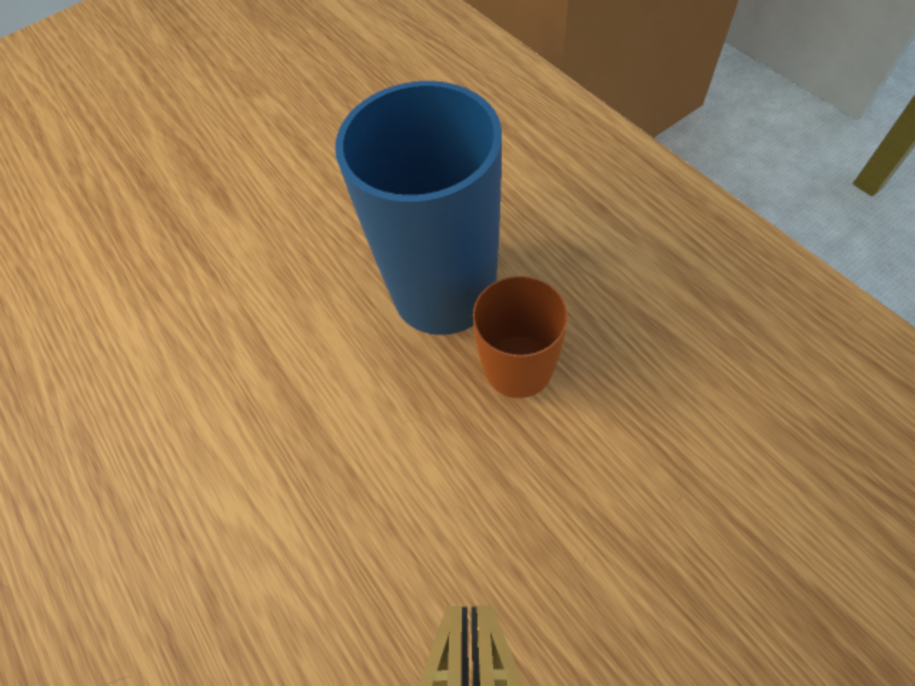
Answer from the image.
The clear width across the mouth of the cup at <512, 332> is 6 cm.
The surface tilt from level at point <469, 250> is 88°.
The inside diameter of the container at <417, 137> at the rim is 9 cm.
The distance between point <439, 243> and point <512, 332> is 13 cm.
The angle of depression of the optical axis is 61°.
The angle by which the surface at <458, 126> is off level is 88°.
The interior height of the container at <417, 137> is 17 cm.
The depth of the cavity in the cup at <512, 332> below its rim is 8 cm.
